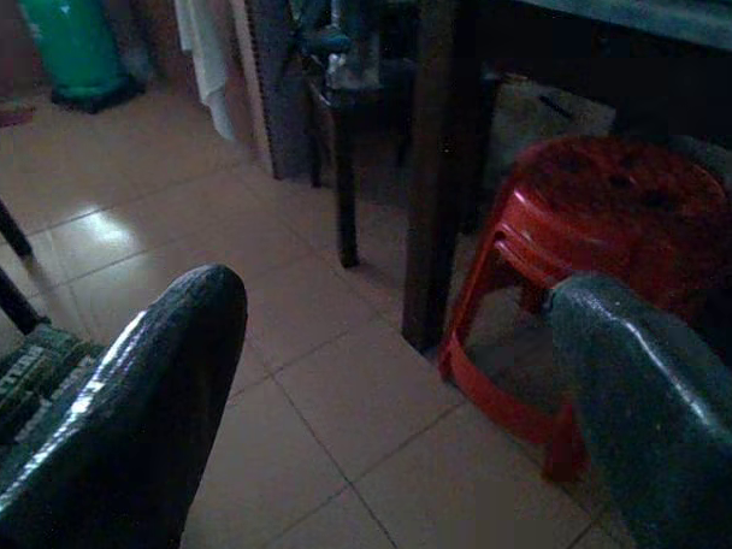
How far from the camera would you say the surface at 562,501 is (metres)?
0.781

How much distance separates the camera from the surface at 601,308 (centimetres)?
8.4

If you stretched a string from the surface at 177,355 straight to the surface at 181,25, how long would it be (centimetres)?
147.1

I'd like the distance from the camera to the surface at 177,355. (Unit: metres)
0.070

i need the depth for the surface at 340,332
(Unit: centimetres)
101.2

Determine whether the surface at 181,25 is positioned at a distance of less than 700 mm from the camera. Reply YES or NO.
NO

